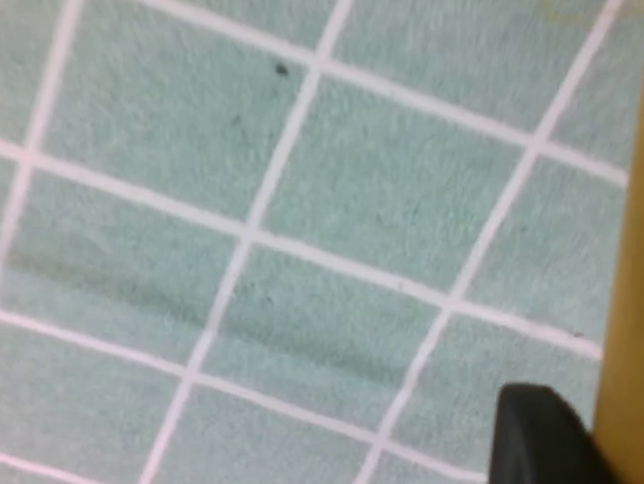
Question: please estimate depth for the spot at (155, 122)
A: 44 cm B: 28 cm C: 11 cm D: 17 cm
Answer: D

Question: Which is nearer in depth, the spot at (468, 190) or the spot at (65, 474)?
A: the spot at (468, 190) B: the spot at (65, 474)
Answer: A

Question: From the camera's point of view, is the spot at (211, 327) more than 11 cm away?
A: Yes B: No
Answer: A

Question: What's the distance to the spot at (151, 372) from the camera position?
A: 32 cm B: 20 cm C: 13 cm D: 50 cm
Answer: B

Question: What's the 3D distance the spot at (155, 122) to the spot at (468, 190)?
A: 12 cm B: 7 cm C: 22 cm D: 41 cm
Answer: B

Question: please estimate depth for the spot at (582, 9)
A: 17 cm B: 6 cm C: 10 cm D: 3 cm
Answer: A

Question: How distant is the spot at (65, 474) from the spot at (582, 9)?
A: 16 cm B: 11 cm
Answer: A

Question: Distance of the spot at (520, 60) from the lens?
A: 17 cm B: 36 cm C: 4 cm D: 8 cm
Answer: A

